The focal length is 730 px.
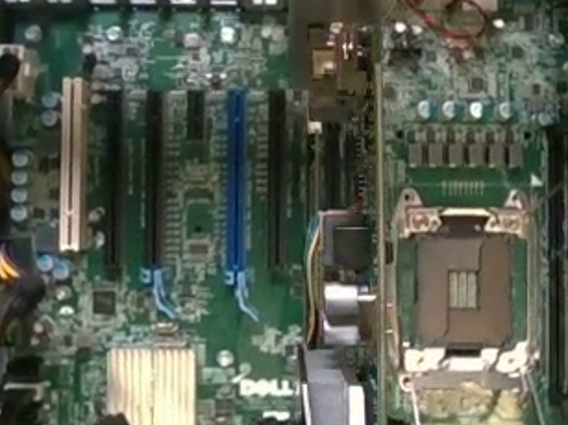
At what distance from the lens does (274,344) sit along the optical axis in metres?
0.376

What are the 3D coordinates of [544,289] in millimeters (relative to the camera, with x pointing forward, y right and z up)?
(378, 134, -39)

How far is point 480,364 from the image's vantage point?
0.372m

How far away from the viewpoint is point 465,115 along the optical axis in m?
0.375

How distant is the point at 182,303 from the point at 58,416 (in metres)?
0.084

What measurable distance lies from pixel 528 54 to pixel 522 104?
0.087ft

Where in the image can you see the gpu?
(339, 200)

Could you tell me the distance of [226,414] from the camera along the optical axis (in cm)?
37.6

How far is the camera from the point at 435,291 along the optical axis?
375mm

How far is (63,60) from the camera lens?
371mm

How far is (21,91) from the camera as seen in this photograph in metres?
0.352

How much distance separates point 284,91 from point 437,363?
0.520 ft

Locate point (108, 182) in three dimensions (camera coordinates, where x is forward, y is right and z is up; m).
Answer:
(0.373, -0.090, 0.016)

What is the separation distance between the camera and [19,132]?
1.218 ft
